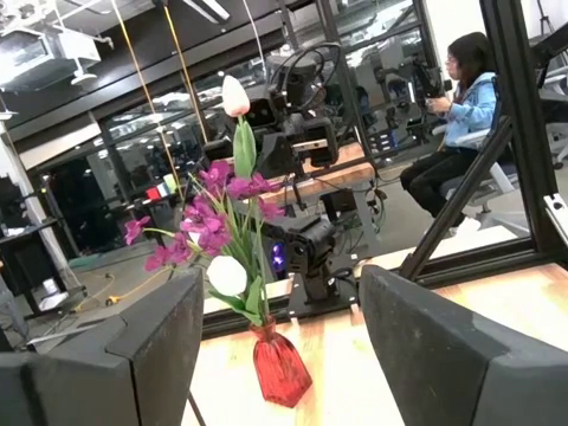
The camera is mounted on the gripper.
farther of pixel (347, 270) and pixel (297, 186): pixel (297, 186)
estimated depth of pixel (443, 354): 0.071 m
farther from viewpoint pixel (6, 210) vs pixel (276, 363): pixel (6, 210)
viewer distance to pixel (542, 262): 0.619 m
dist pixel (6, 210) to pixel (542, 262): 4.517 m
